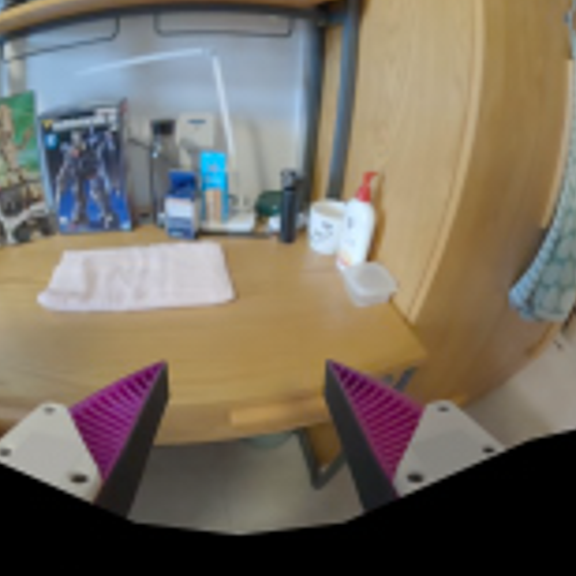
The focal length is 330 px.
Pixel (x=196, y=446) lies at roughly 1.08 m from the camera.
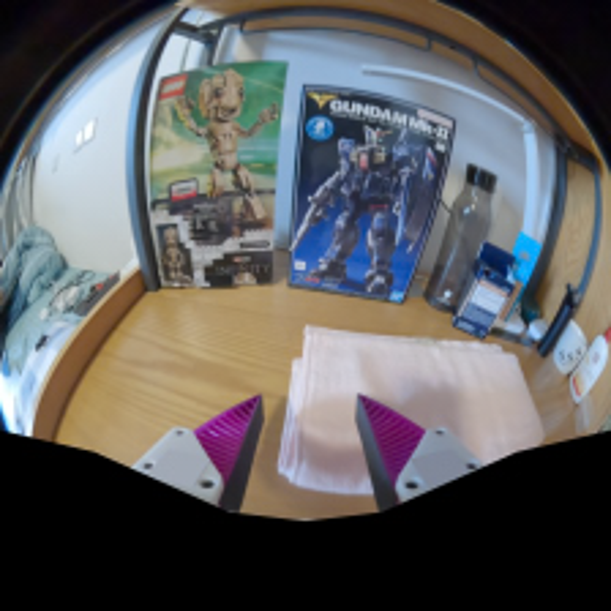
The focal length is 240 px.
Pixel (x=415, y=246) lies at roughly 0.31 m from the camera.
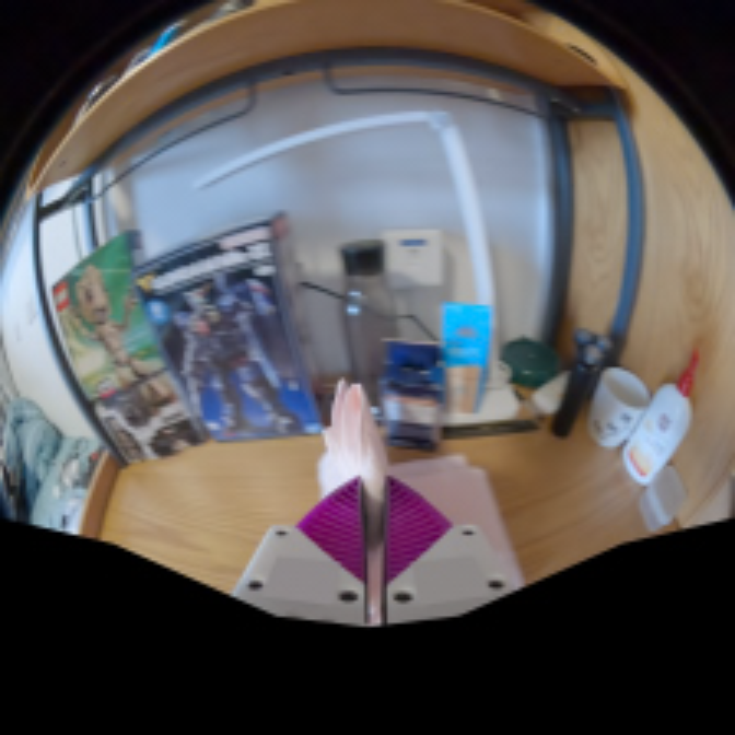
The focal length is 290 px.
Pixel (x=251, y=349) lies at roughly 0.32 m from the camera.
